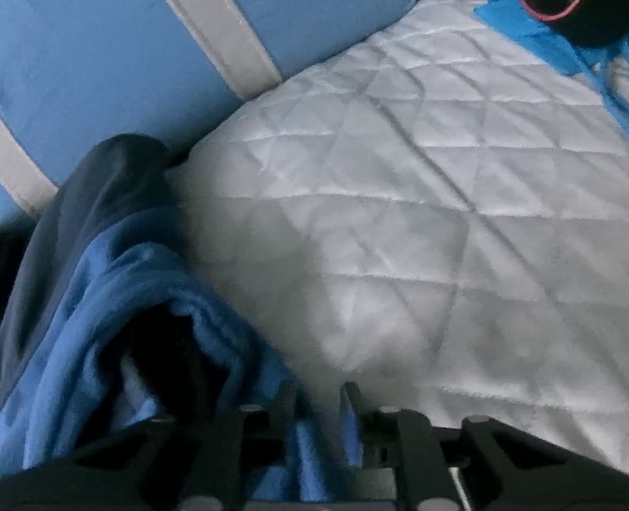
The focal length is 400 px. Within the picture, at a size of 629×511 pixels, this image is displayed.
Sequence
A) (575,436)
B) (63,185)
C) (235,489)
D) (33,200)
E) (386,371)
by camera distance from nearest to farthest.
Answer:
(235,489)
(575,436)
(386,371)
(63,185)
(33,200)

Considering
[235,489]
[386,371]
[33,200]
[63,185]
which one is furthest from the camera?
[33,200]

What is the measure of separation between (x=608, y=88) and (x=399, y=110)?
139 millimetres

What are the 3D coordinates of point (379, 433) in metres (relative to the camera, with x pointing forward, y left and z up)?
(0.090, -0.016, -0.042)

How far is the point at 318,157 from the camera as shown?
0.238m

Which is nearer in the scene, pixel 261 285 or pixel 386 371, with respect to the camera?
pixel 386 371

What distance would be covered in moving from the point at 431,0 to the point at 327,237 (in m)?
0.254

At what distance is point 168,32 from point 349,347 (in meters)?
0.264

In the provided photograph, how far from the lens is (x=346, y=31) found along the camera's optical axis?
303 mm

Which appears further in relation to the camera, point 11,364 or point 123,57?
point 123,57

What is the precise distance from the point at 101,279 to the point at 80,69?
0.196 meters

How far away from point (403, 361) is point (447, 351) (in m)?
0.018

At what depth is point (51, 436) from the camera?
0.466 feet

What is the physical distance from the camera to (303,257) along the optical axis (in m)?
0.207

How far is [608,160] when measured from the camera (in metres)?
0.166

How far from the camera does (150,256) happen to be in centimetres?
19.2

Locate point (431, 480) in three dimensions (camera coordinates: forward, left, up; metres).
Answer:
(0.059, -0.020, -0.038)

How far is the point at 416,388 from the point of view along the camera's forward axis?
5.89 inches

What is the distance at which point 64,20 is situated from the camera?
234mm

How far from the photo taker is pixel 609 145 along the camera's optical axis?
17.0cm

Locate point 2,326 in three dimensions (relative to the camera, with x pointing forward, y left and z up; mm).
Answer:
(228, 227, -45)

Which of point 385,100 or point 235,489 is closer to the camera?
point 235,489
